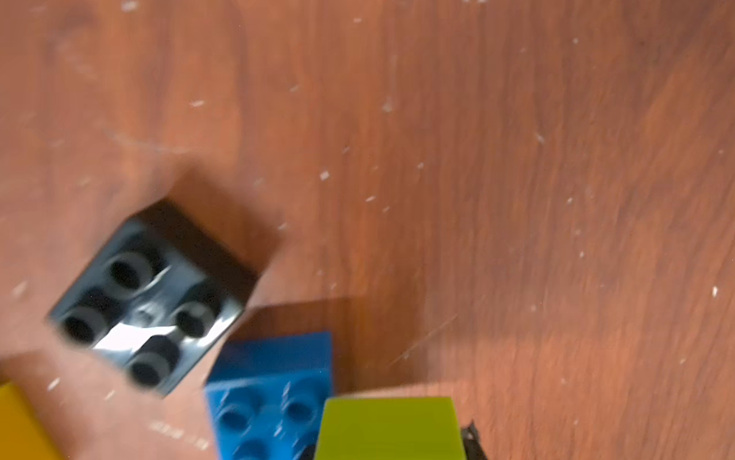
**Looking at this photo, would you say pixel (720, 202) is nearer to the camera than pixel (380, 432)? Yes or no?**
No

**What's the camera's distance to pixel (313, 115)?**
10 centimetres

**Estimate the camera's range to pixel (49, 401).**
12 centimetres

